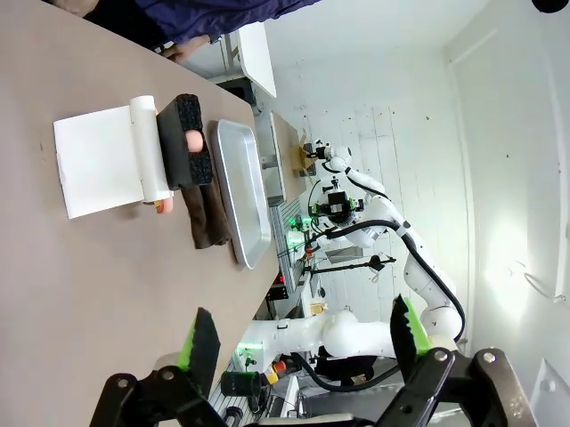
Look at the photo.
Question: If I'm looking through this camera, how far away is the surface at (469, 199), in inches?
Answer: 132.8 in

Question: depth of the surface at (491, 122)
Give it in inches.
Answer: 97.8 in

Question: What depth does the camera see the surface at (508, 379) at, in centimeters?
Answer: 7.4 cm

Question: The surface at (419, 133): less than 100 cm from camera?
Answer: No

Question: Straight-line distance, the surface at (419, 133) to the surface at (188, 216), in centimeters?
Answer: 345.0 cm

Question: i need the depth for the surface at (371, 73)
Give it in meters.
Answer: 3.314 m

